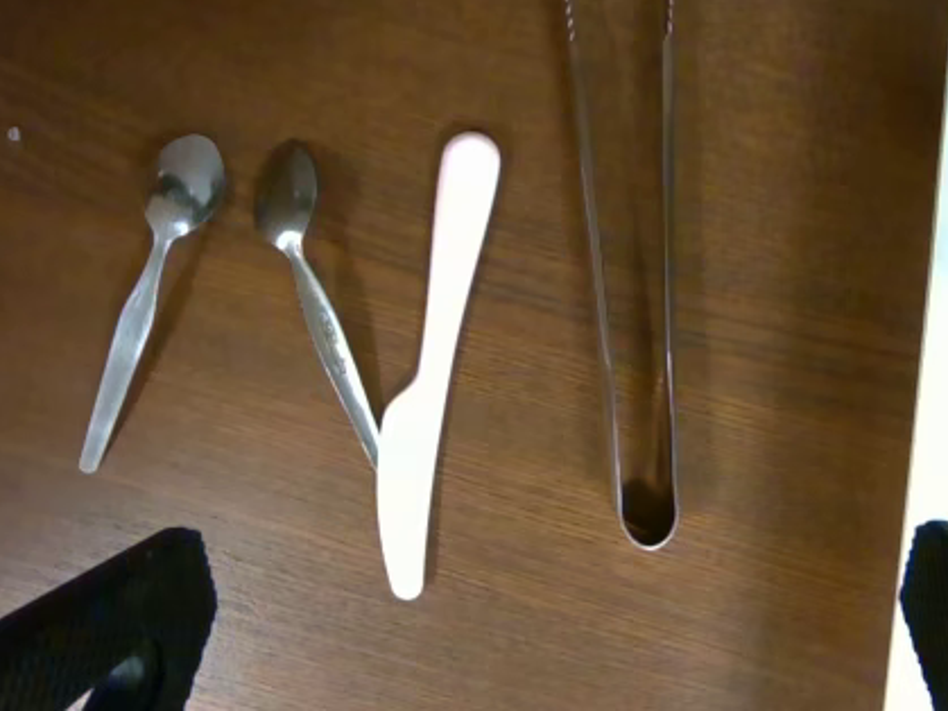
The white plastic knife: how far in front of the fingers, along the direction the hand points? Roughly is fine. The approach-axis offset between the TCP and the white plastic knife is 6 in.
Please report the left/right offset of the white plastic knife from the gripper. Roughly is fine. In the left-right direction, the white plastic knife is displaced from the claw by 2 in to the left.
